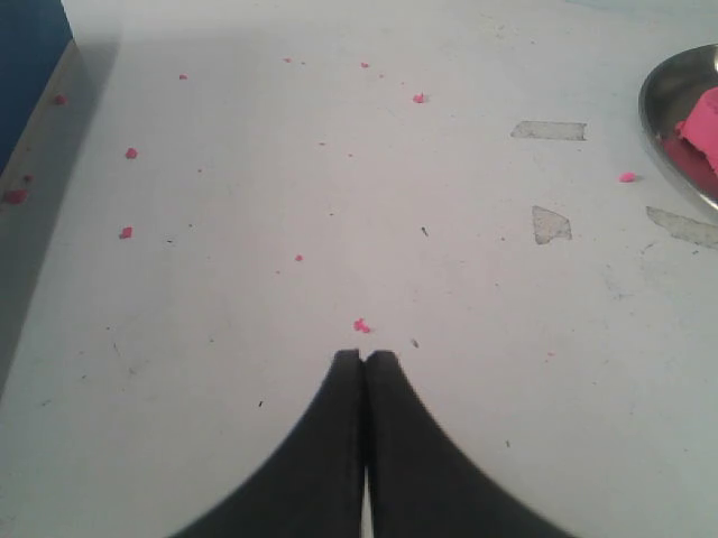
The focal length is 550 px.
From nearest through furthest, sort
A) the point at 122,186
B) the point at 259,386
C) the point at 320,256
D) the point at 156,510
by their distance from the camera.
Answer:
1. the point at 156,510
2. the point at 259,386
3. the point at 320,256
4. the point at 122,186

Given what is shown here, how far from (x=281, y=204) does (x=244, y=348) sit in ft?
0.315

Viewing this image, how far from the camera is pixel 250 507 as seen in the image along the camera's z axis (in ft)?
0.213

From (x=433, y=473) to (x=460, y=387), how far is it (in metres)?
0.171

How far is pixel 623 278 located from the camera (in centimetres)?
28.0

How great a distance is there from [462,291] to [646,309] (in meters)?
0.087

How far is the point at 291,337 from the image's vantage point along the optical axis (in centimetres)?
25.3

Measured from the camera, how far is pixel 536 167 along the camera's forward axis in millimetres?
341

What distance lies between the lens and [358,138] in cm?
36.0

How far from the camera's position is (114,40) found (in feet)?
1.472

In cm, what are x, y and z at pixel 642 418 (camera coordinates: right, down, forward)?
(11.7, 7.2, 22.8)

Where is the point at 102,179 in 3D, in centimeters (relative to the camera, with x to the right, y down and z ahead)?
(-15.0, -3.8, 32.8)

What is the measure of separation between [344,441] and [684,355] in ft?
0.738

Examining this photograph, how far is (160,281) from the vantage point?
27.5cm

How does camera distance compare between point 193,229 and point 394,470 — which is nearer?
point 394,470

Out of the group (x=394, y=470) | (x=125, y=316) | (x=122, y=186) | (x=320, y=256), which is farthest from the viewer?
(x=122, y=186)

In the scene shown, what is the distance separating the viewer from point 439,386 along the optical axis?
0.237 metres

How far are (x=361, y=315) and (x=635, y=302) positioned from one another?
0.133 metres

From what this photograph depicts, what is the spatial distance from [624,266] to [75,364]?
266mm

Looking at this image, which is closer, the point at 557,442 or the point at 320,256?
the point at 557,442

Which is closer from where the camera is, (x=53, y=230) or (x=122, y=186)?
(x=53, y=230)

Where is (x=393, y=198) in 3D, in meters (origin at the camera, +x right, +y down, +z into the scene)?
(0.021, -0.026, 0.320)

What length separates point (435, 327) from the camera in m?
0.258
